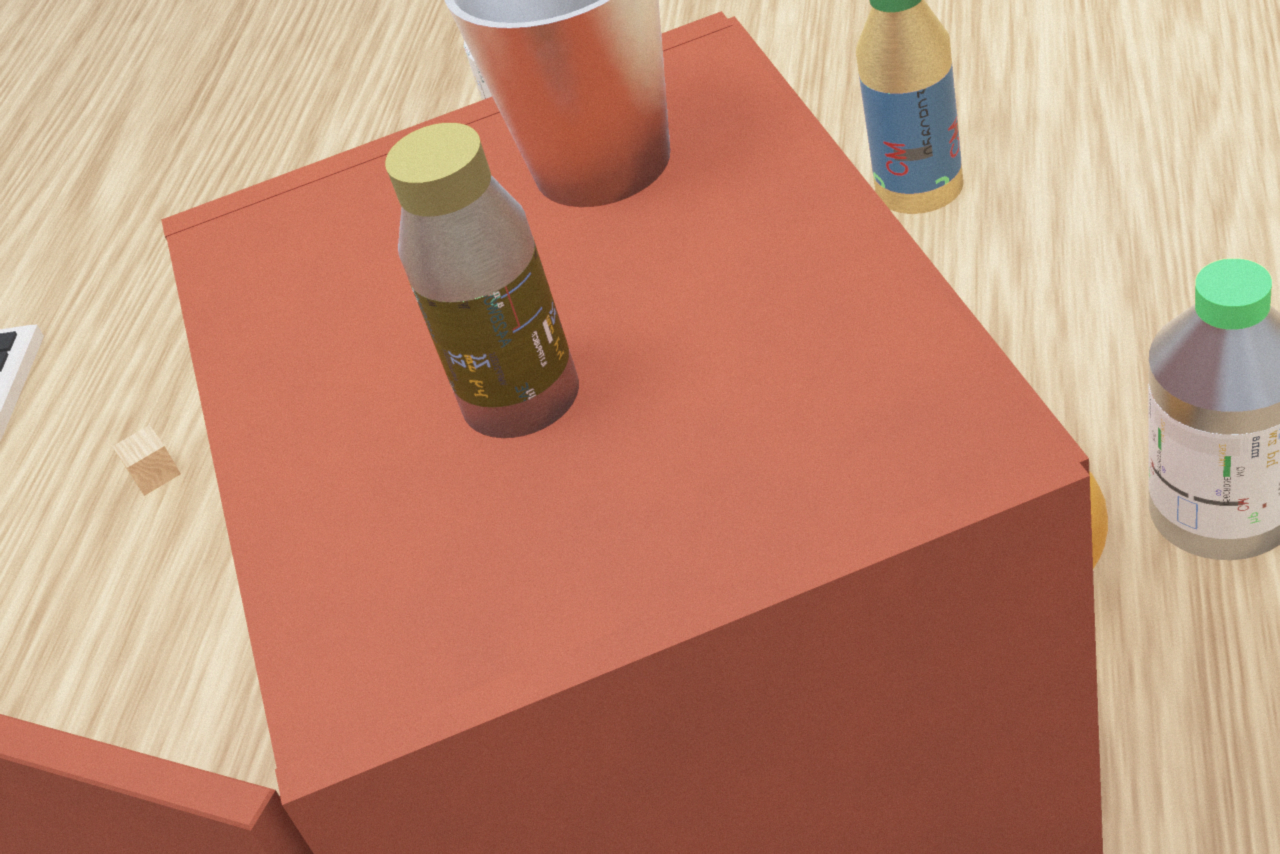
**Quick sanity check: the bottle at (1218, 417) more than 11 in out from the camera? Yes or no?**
Yes

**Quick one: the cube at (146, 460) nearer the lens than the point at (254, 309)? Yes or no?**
No

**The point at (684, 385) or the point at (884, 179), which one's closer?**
The point at (684, 385)

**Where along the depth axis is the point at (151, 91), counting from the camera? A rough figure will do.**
Around 51 in

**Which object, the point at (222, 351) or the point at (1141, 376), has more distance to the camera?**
The point at (1141, 376)

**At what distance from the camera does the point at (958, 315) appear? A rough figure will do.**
Around 22 in

